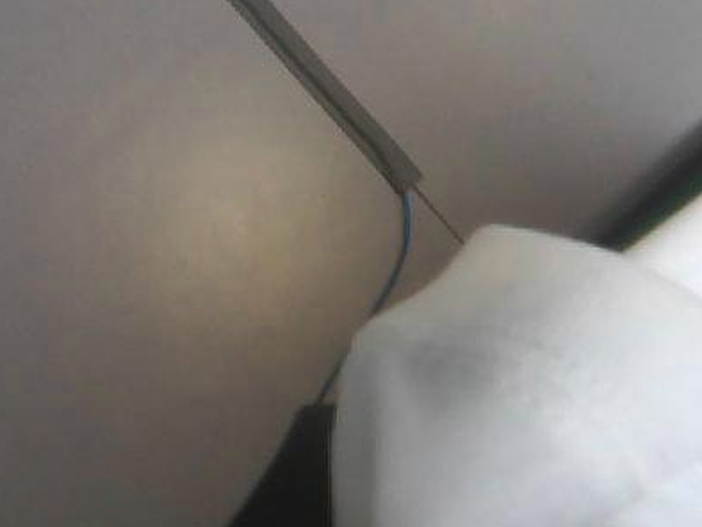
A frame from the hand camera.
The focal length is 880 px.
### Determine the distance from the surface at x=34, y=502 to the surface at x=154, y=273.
approximately 8.1 cm

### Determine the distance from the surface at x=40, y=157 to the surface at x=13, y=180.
approximately 1.1 cm

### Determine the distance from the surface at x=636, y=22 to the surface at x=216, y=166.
approximately 13.8 cm

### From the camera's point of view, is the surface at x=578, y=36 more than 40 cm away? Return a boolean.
false

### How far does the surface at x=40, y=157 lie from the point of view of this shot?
approximately 28.4 cm

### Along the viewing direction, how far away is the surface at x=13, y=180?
approximately 28.5 cm

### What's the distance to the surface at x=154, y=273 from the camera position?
approximately 28.1 cm

